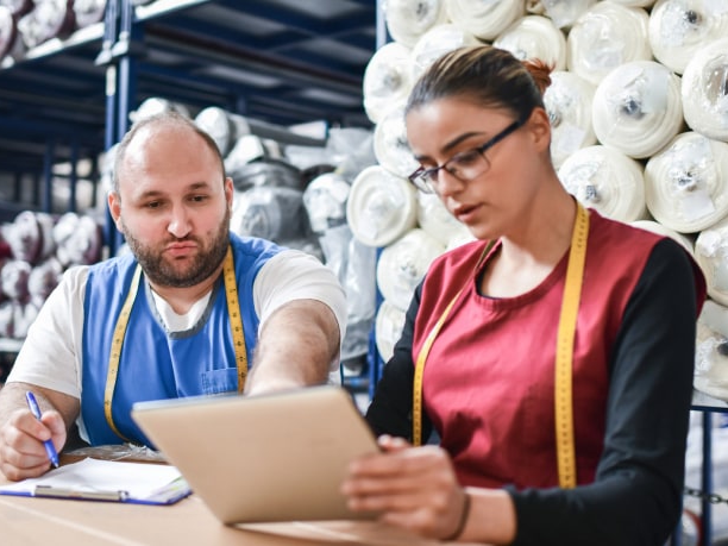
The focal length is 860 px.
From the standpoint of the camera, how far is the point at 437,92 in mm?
1374

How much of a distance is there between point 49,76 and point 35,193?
10.6 ft

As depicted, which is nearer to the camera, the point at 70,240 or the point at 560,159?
the point at 560,159

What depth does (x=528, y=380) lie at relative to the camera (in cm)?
138

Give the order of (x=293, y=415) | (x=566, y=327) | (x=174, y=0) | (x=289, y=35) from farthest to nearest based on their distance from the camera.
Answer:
(x=289, y=35), (x=174, y=0), (x=566, y=327), (x=293, y=415)

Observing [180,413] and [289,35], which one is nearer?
[180,413]

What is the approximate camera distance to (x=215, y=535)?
1148 millimetres

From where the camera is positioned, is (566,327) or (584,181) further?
(584,181)

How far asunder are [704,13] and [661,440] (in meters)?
1.39

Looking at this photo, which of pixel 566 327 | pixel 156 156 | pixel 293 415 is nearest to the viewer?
pixel 293 415

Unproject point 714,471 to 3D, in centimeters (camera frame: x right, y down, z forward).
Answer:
(186, 106, 460)

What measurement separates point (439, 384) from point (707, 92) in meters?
1.11

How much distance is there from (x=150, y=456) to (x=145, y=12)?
8.63 feet

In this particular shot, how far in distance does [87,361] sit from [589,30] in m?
1.60

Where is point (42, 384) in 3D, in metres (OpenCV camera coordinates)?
(-0.75, 0.26, 2.02)

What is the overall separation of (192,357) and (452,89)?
0.99 m

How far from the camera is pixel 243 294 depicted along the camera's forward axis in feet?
6.79

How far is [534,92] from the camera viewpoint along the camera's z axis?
1.43 m

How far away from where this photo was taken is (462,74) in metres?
1.37

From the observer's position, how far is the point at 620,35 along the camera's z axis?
233cm

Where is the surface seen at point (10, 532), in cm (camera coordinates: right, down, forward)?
(-48, 35, 117)

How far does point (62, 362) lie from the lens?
2.06 m

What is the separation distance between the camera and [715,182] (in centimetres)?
213
